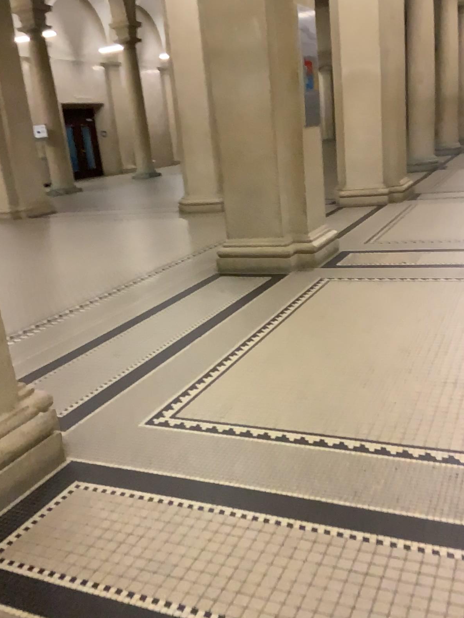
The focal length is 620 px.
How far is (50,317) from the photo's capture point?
4.58 metres

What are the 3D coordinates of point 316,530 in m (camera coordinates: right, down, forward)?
(0.26, 0.68, 1.88)

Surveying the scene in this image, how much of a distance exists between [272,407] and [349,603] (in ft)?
4.11

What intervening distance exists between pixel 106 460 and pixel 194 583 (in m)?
0.87

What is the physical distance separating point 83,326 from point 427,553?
3.10 meters

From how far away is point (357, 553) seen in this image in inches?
69.1

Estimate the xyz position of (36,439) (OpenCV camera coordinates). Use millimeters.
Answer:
(-746, 500, 2359)

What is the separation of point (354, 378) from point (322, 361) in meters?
0.30

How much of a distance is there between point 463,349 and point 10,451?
7.29 ft

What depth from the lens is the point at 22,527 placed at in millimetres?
2071

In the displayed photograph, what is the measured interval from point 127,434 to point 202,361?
0.87 m

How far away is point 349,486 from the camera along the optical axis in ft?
6.91

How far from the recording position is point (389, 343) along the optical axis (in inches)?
133

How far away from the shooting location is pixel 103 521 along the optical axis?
6.73 ft

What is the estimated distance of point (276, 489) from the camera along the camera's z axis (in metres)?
2.14

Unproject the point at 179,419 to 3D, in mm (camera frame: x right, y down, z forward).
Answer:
(-235, 496, 2765)

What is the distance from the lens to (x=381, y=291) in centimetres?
441

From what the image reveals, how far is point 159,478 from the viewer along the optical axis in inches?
90.5
